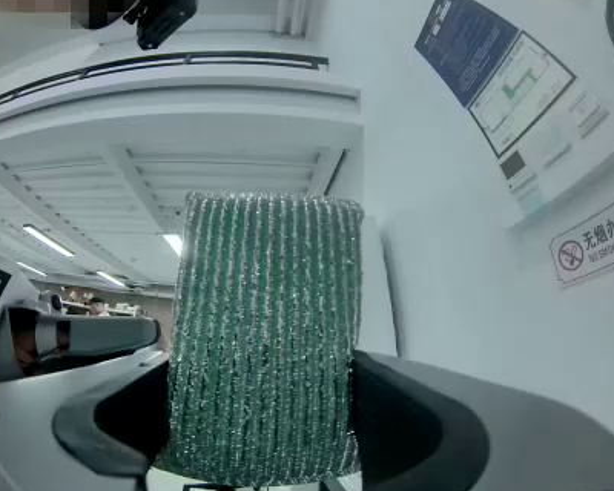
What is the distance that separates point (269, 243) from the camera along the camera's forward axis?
4.14 inches

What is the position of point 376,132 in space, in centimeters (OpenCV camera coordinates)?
(43.3, -66.4, 130.9)

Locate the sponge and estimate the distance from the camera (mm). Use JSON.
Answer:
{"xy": [264, 338], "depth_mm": 94}

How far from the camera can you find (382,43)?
3.692 ft

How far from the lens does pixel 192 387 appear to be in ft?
0.264

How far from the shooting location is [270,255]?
104 mm

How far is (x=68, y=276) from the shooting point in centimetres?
405.6

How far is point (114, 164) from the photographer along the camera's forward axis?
1.518 metres

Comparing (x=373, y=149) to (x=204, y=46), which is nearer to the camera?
(x=373, y=149)

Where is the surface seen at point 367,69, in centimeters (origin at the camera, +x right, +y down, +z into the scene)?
(45.3, -116.8, 134.9)

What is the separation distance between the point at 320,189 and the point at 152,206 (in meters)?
1.904

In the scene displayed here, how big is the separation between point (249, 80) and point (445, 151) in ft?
4.238

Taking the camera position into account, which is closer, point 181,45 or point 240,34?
point 181,45

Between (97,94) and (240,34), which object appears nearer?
(97,94)

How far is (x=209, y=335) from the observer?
9.0cm

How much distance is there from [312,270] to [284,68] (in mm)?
1831

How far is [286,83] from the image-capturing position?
139.1 cm

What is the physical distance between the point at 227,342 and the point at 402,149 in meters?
1.213
